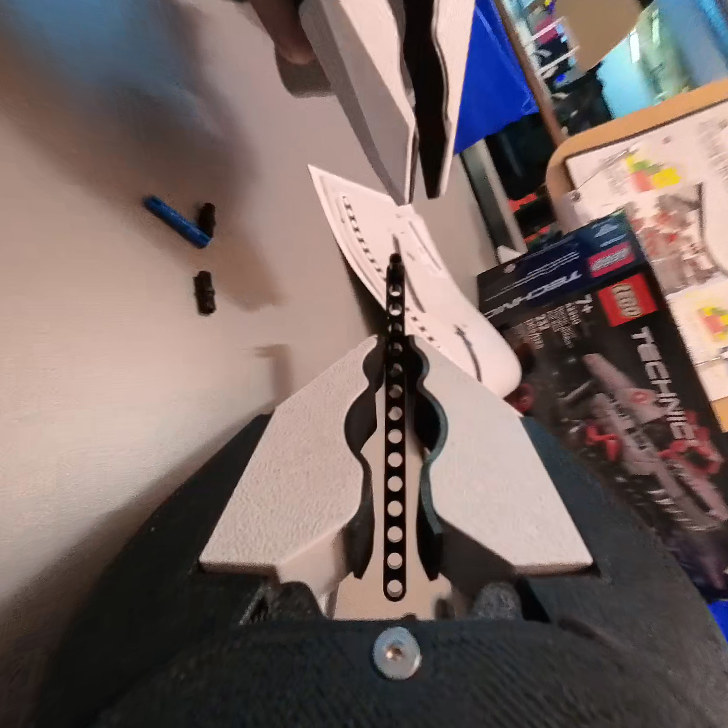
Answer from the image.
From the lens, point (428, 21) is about 5.3 inches away.
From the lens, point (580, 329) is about 11.9 inches away.
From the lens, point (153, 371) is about 5.4 inches away.
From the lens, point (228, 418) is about 5.9 inches away.
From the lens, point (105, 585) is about 2.5 inches away.
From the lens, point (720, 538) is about 10.8 inches away.
